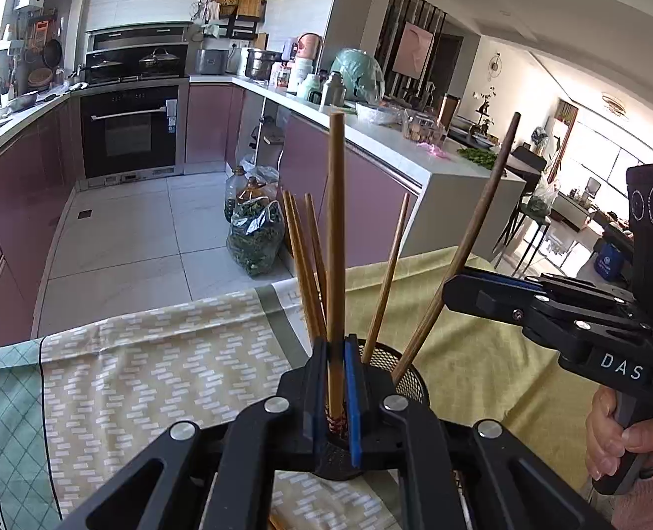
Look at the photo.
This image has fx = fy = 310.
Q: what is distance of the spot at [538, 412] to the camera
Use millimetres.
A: Roughly 287 mm.
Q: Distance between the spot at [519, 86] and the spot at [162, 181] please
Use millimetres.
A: Around 5767 mm.
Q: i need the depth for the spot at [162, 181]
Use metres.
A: The spot at [162, 181] sits about 2.045 m away.
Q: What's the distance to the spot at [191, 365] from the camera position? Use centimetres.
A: I'd estimate 27.3 cm.
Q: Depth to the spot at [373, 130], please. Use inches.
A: 36.6 in from the camera.
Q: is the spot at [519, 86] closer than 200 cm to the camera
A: nope
